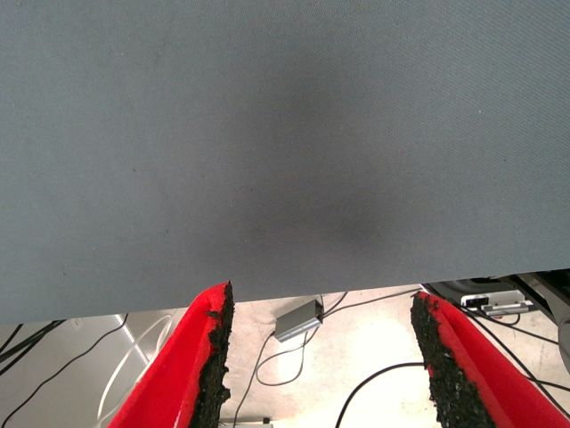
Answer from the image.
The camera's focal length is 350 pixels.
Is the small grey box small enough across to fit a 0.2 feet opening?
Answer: No.
